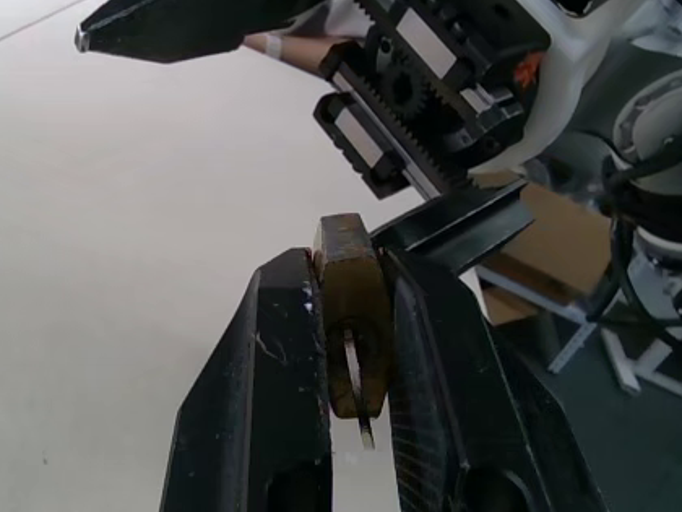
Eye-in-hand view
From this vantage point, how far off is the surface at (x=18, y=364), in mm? It's roughly 235 millimeters from the lens.
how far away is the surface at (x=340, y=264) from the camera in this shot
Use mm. It's about 93 millimeters away.
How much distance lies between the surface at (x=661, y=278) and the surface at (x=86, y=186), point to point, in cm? 29.4 centimeters or so.
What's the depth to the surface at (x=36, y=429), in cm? 21.9 centimeters or so.
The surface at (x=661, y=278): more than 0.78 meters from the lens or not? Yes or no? no
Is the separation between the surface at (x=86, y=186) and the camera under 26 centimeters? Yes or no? no
